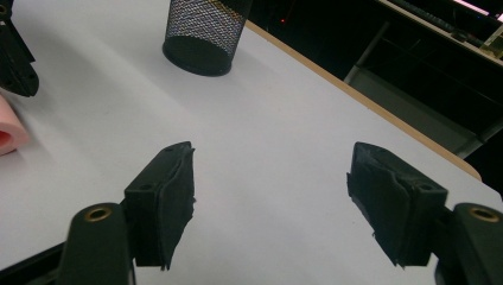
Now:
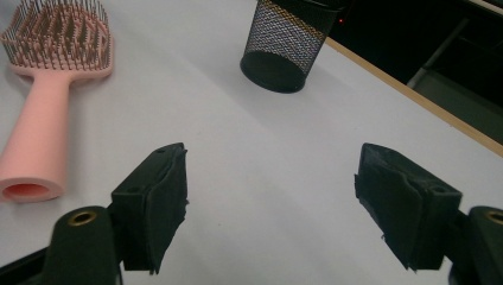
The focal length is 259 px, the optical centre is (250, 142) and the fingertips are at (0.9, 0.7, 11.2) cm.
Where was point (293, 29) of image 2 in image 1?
[214, 13]
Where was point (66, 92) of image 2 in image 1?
out of view
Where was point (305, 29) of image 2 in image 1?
[226, 13]
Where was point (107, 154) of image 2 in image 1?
out of view
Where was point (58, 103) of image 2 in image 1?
out of view
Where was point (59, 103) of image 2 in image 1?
out of view
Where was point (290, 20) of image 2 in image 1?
[210, 5]
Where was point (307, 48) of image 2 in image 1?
[230, 32]
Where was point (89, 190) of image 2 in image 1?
out of view
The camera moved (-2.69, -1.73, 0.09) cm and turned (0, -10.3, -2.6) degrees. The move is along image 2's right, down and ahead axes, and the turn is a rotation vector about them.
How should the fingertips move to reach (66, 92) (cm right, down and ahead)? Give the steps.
In image 1: out of view, so can't triangulate
Estimated depth ≈ 18.2 cm
Right of the camera ≈ -13.1 cm
Down from the camera ≈ -3.6 cm
Offset = (right, down, depth) - fingertips = (-13.1, -3.6, 18.2) - (0.9, 0.7, 11.2) = (-14.0, -4.3, 7.0) cm
If I closed now, would that point be between the fingertips? no
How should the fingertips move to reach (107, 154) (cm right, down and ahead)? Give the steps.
In image 1: out of view, so can't triangulate
Estimated depth ≈ 17.7 cm
Right of the camera ≈ -9.9 cm
Down from the camera ≈ 0.9 cm
Offset = (right, down, depth) - fingertips = (-9.9, 0.9, 17.7) - (0.9, 0.7, 11.2) = (-10.8, 0.2, 6.5) cm
If I closed now, would that point be between the fingertips? no
